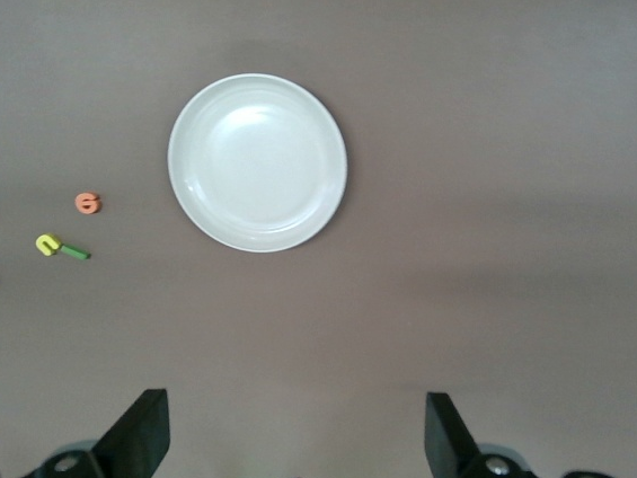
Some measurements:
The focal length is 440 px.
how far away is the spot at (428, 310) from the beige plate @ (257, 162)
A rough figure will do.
Approximately 11 inches

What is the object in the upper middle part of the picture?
It is a round white plate.

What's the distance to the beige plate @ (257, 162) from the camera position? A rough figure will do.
Approximately 20 inches

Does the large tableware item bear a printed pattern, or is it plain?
It is plain, with a smooth, glossy surface and no printed pattern.

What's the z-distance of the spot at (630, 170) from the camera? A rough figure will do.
Approximately 19 inches

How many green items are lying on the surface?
There is one green item on the surface.

